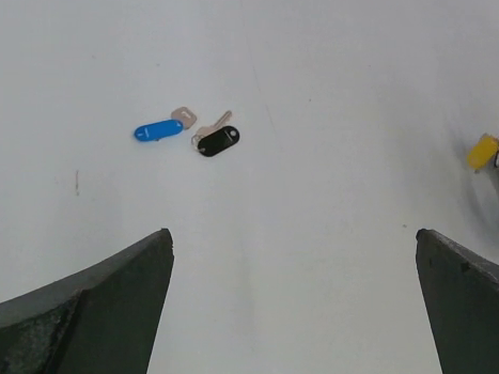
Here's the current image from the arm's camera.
how far is the tiny yellow-headed key off the gripper centerline, left or right? (Unit: centimetres) Round it. Right 23 centimetres.
